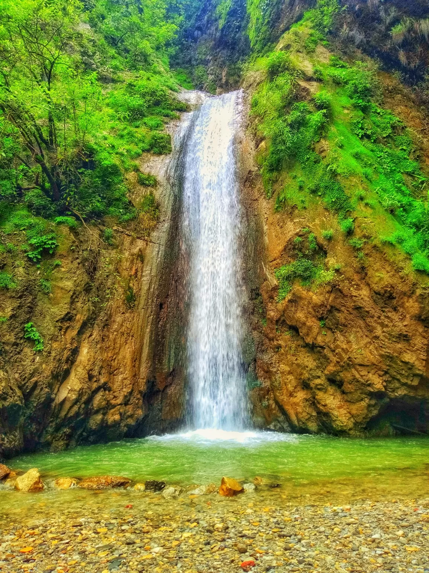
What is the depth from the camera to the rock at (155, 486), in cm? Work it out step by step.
Edges: (144, 484), (164, 487)
True size parallel to the image plane ≈ 38.4 cm
Size in pixels = √((164 − 144)² + (487 − 484)²) = 20 px
Focal length ≈ 360 px
Distance from the camera = focal length × true size ÷ size in pixels = 360 × 38.4 ÷ 20 = 691.2 cm
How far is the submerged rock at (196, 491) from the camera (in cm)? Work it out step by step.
Edges: (189, 494), (206, 486)
True size parallel to the image plane ≈ 32.4 cm
Size in pixels = √((206 − 189)² + (494 − 486)²) = 19 px
Distance from the camera = focal length × true size ÷ size in pixels = 360 × 32.4 ÷ 19 = 613.9 cm
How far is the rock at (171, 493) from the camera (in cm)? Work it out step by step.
Edges: (161, 493), (182, 491)
True size parallel to the image plane ≈ 37.1 cm
Size in pixels = √((182 − 161)² + (493 − 491)²) = 21 px
Distance from the camera = focal length × true size ÷ size in pixels = 360 × 37.1 ÷ 21 = 636.0 cm
